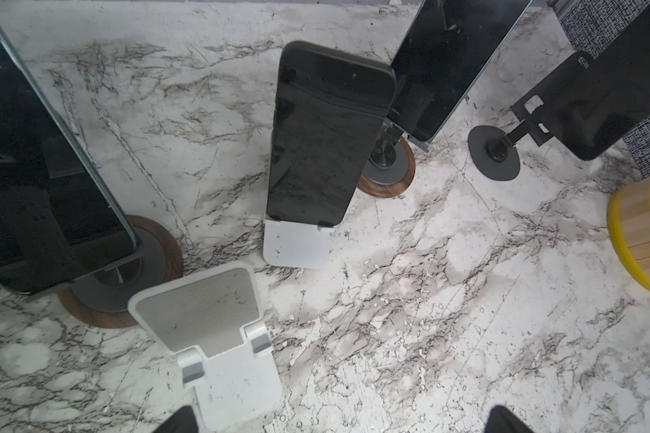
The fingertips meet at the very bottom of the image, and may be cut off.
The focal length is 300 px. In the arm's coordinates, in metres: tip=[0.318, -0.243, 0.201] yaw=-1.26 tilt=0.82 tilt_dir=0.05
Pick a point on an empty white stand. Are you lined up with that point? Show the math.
Empty white stand: at (213, 331)
Where the gripper would land if lowered vertically: (280, 383)
Error right in the image: about -0.052 m
Error up in the image: about 0.037 m
Image right, in the arm's axes = (cos(yaw), sin(yaw)) = (cos(-1.26), sin(-1.26)) = (0.306, -0.952)
Image up, in the arm's axes = (-sin(yaw), cos(yaw)) = (0.952, 0.306)
Move = error right * image right + error up * image up = -0.052 * (0.306, -0.952) + 0.037 * (0.952, 0.306) = (0.019, 0.061) m
Target = tip + move = (0.318, -0.243) + (0.019, 0.061) = (0.337, -0.182) m
Length of the move = sqrt(0.019^2 + 0.061^2) = 0.064 m
Lined up (within 0.02 m)? 0.064 >= 0.02, so no
